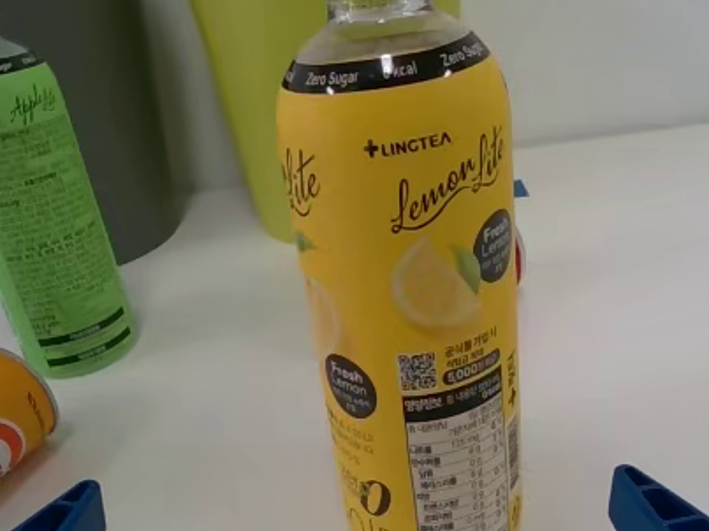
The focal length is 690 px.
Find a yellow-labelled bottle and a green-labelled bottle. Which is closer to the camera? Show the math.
Yellow-labelled bottle: at (394, 148), depth: about 16.0 cm
Green-labelled bottle: at (7, 141), depth: about 31.9 cm
Compare the depths: 16.0 < 31.9
Closer: yellow-labelled bottle
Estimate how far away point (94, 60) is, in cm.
45.1
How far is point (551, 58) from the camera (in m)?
0.60
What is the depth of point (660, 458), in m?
0.27
